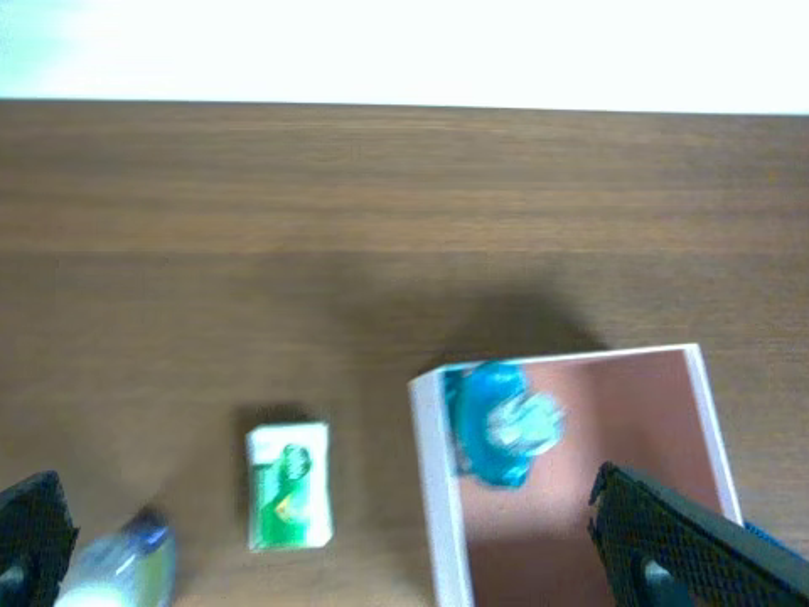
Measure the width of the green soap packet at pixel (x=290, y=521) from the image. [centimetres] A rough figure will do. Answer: Somewhere near 6 cm.
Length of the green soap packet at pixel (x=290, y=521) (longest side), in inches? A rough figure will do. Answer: My estimate is 4 in.
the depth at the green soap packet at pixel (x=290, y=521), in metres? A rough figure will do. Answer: Around 0.41 m.
